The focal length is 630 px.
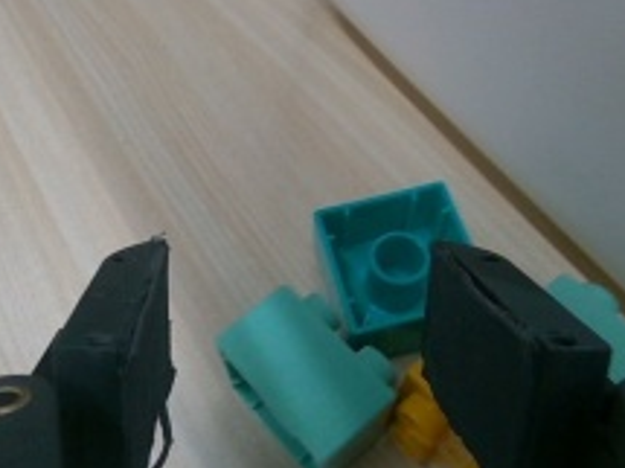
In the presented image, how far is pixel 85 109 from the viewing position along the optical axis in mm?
195

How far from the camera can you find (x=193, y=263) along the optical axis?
0.17 m

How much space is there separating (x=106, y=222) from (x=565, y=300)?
11.8cm

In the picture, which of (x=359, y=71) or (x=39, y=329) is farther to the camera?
(x=359, y=71)

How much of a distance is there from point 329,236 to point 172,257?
1.89 inches

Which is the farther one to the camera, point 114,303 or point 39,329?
point 39,329

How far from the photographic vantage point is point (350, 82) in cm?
19.8

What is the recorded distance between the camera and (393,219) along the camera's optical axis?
151 millimetres

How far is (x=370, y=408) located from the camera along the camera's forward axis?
4.57 inches

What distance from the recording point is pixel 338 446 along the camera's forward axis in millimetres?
113

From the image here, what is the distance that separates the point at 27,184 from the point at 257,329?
99 millimetres

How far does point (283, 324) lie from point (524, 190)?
0.07 meters

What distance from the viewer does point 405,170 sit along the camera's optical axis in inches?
7.13

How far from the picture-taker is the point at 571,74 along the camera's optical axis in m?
0.13

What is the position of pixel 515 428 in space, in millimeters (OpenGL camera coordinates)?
(23, -23, -75)

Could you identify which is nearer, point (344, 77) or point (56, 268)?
point (56, 268)

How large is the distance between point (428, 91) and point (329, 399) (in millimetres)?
95

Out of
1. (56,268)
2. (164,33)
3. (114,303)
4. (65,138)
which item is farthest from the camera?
(164,33)

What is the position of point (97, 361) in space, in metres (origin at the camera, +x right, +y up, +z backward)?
(-0.024, -0.014, -0.068)

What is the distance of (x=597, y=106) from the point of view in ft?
0.41

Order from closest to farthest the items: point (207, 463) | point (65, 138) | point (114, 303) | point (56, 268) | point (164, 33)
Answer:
point (114, 303) < point (207, 463) < point (56, 268) < point (65, 138) < point (164, 33)

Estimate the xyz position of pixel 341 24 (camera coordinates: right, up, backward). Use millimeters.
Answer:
(9, 69, -211)
